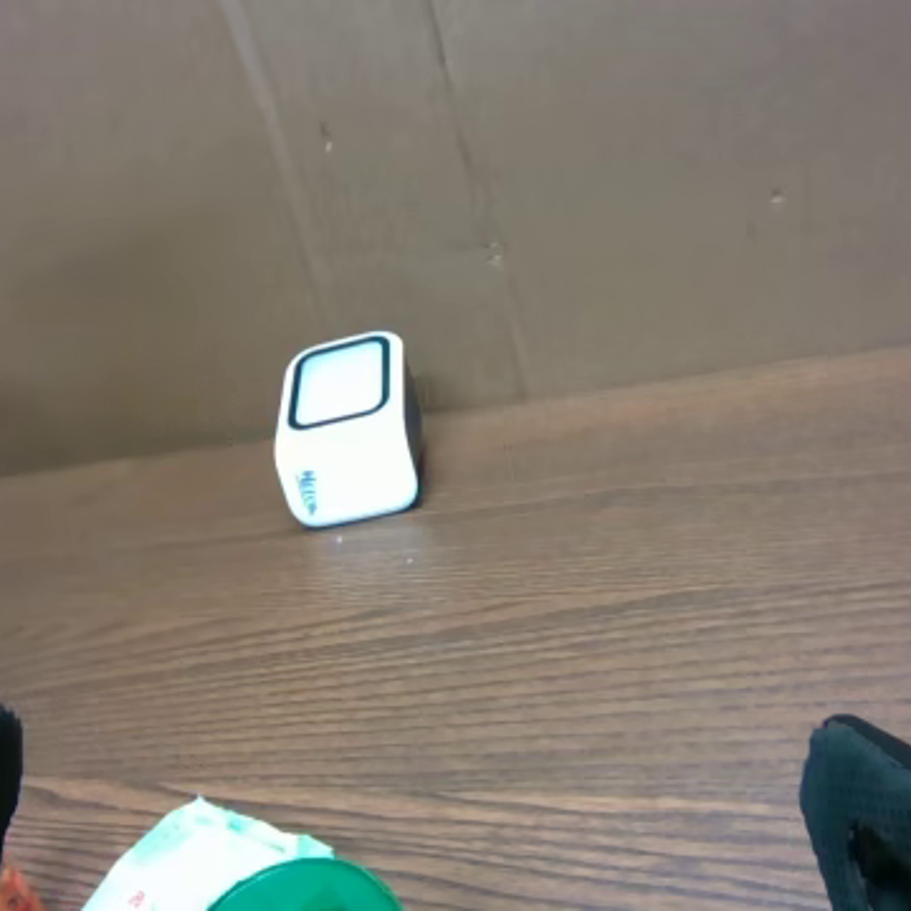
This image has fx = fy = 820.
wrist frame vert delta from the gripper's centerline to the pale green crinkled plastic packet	17.5 centimeters down
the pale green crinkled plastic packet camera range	28.7 centimeters
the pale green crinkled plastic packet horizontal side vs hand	left
